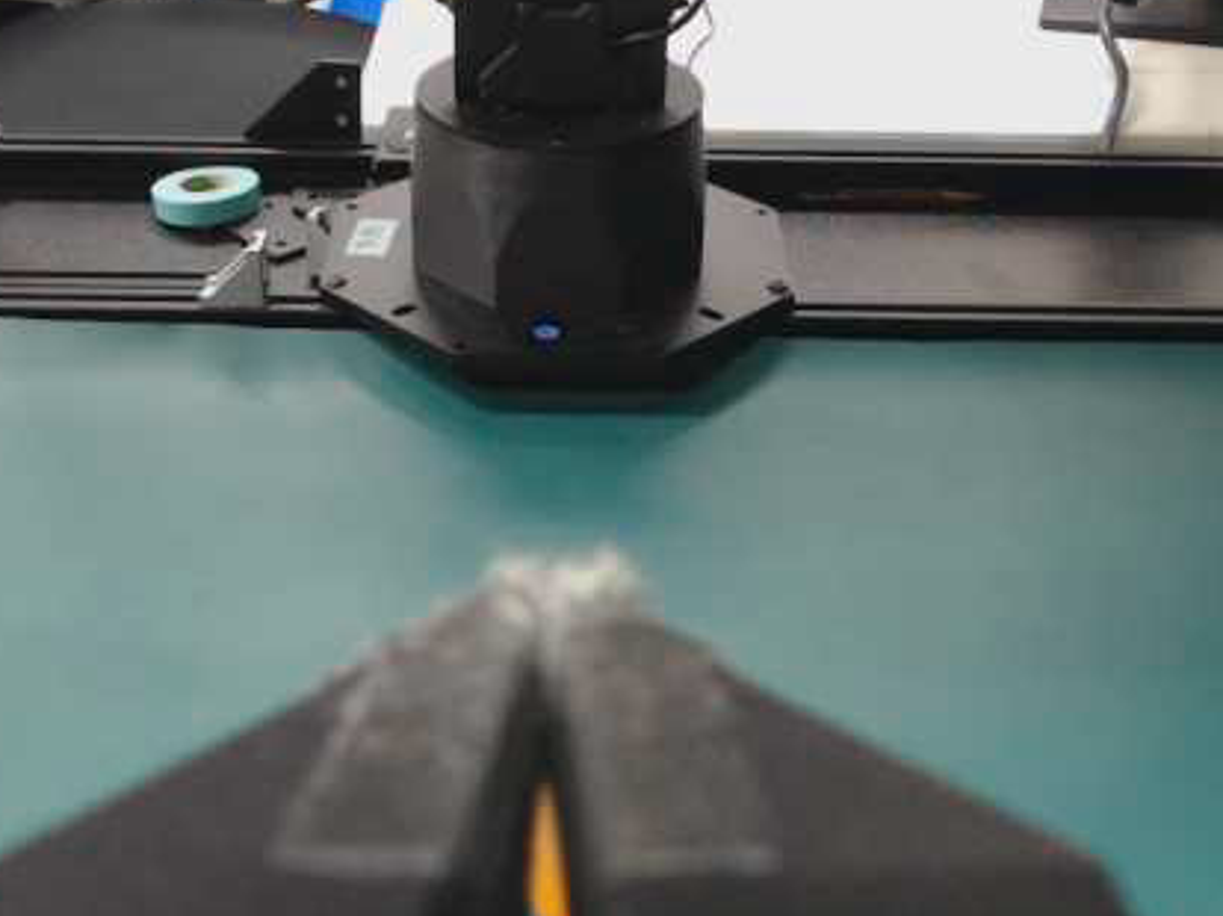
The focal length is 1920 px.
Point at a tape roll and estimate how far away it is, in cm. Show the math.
Pixel: (205, 193)
Edges: (149, 199), (261, 199)
Apparent size = 261 - 149 = 112 px
True size ≈ 5.1 cm
Distance = focal length · true size / apparent size = 1920 · 5.1 / 112 = 87.4 cm
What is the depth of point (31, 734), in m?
0.58
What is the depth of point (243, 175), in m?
0.89
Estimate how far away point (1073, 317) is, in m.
0.82
